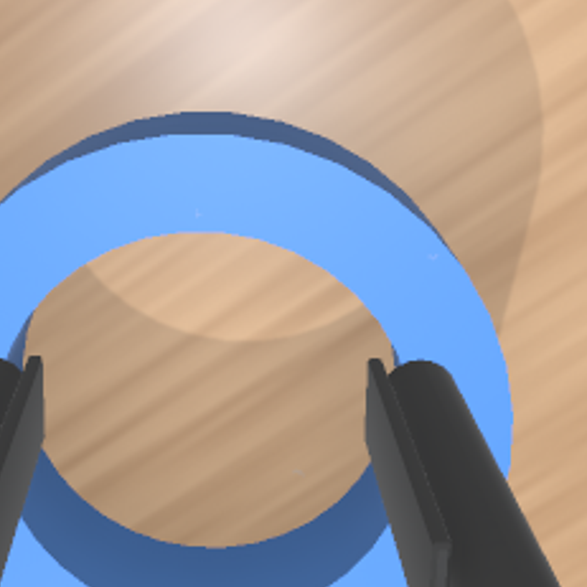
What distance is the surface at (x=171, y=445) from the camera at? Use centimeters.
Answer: Approximately 21.4 centimetres
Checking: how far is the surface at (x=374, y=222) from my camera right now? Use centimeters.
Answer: Approximately 17.5 centimetres
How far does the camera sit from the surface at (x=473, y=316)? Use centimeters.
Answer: Approximately 18.2 centimetres
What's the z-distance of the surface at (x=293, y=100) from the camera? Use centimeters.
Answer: Approximately 19.1 centimetres
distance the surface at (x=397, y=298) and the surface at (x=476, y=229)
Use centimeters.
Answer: Approximately 3.1 centimetres
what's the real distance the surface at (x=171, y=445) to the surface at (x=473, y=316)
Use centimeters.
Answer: Approximately 7.1 centimetres
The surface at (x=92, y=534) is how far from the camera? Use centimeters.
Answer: Approximately 21.0 centimetres
